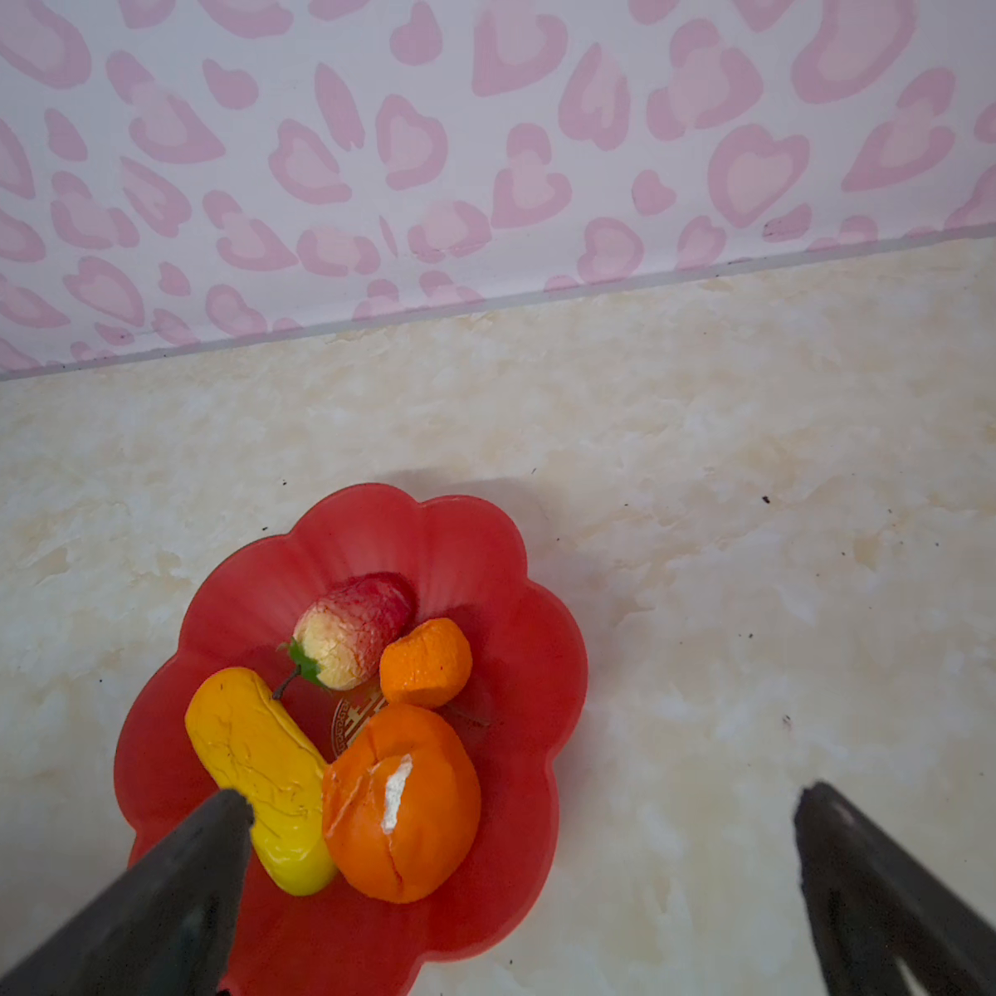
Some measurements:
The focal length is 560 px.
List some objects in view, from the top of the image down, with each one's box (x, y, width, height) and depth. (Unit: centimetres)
1. red plastic bowl: [115, 484, 472, 512]; 34.1 cm
2. red toy strawberry: [283, 574, 131, 117]; 31.1 cm
3. yellow toy mango: [185, 667, 151, 229]; 29.4 cm
4. large orange fruit: [323, 704, 158, 199]; 24.3 cm

